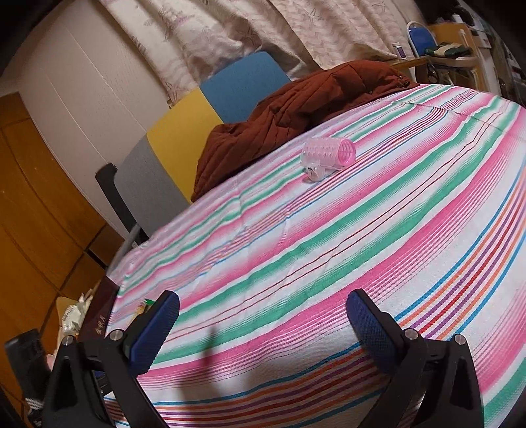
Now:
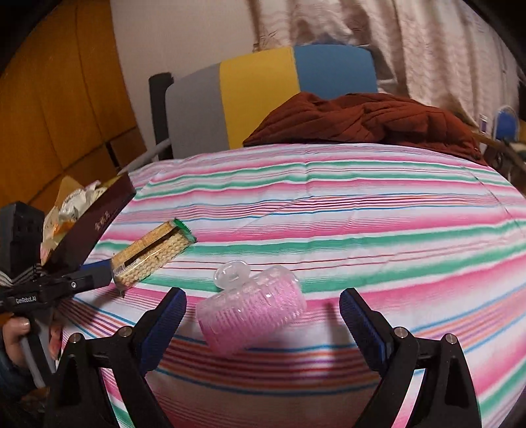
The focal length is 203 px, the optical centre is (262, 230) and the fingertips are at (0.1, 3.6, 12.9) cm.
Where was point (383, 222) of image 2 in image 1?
[319, 214]
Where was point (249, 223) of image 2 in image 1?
[199, 281]
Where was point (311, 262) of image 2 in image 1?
[252, 297]
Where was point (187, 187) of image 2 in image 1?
[152, 268]
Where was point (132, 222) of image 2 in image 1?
[121, 317]
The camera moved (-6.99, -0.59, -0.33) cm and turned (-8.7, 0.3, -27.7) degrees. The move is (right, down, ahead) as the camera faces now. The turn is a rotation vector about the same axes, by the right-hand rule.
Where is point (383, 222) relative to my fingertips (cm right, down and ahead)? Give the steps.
In image 1: (319, 214)
Lens distortion: too large to triangulate
Depth ≈ 18.8 cm
Right of the camera ≈ 13.0 cm
Down from the camera ≈ -0.9 cm
Offset = (right, down, depth) - fingertips = (13.0, -0.9, 18.8) - (0.1, 3.6, 12.9) = (12.9, -4.5, 5.9) cm
If I closed now, would that point be between the fingertips? no
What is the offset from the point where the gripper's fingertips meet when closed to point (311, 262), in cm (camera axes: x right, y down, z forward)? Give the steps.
In image 1: (252, 297)
Lens distortion: small
Without the rotation = (252, 297) rotated by (8.7, -0.3, 27.7) degrees = (229, 253)
Parallax in x = 229 - 311 = -82 px
Pixels from centre = 229 - 262 = -33 px
Depth = (focal length × move right - pixels from centre × move ahead) / parallax = (203 × (-6.99) - (-33) × (-0.33)) / (-82) = (-1418.97 - 10.89) / (-82) = -1429.86 / (-82) = 17.4 cm
Right of the camera ≈ 4.4 cm
Down from the camera ≈ 2.8 cm
Offset = (right, down, depth) - fingertips = (4.4, 2.8, 17.4) - (0.1, 3.6, 12.9) = (4.3, -0.8, 4.5) cm
If I closed now, would that point be between the fingertips? no
